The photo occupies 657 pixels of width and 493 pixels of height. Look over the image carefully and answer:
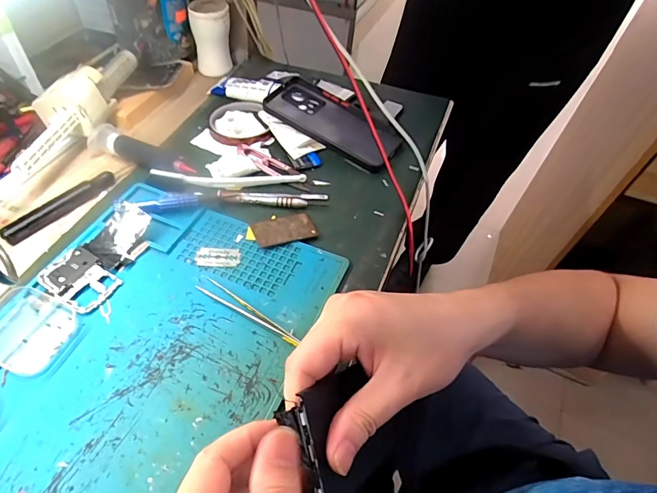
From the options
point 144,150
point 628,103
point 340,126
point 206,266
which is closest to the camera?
point 206,266

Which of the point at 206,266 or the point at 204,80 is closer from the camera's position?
the point at 206,266

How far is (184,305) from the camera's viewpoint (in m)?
0.328

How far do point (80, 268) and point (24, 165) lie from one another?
0.434 ft

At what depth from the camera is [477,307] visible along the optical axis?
0.251m

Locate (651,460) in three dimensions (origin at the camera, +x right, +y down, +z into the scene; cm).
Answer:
(80.8, 54.9, 107.7)

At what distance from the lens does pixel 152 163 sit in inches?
17.37

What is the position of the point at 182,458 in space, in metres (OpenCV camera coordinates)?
(-0.099, 0.144, 0.249)

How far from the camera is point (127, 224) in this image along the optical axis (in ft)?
1.194

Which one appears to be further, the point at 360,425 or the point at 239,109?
the point at 239,109

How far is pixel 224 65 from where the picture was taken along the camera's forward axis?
593 millimetres

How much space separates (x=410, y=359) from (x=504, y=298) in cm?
10.0

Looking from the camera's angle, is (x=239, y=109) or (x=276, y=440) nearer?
(x=276, y=440)

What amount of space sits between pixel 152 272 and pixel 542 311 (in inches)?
12.37

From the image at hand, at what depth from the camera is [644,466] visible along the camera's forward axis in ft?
3.535

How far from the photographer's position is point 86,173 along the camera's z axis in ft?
1.426

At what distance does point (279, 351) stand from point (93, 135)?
1.129ft

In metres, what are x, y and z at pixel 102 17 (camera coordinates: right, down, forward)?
(-0.357, -0.356, 0.622)

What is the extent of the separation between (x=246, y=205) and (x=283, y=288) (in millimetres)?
111

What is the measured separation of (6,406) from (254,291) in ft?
0.677

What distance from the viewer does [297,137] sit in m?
0.482

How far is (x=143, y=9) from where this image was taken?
52.1cm

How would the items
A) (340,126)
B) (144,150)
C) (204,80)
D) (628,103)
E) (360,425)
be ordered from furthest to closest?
(628,103) > (204,80) > (340,126) > (144,150) > (360,425)
